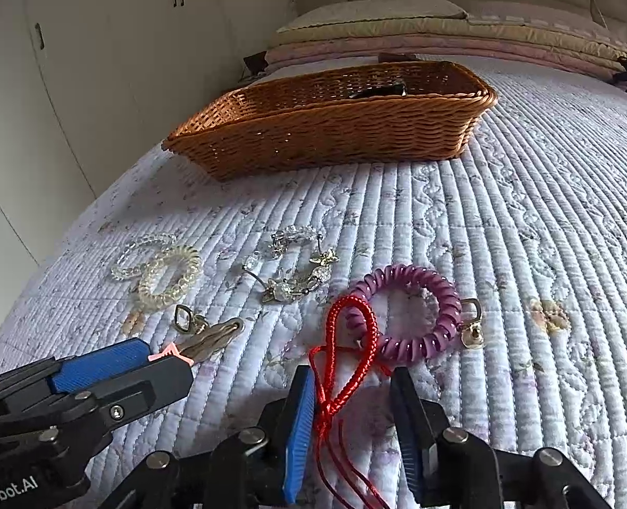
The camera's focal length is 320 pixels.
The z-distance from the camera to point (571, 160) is 8.6 inches.
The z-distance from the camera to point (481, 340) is 4.6 inches.
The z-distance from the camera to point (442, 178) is 8.7 inches.
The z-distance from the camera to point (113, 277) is 9.1 inches.
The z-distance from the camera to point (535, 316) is 4.7 inches.
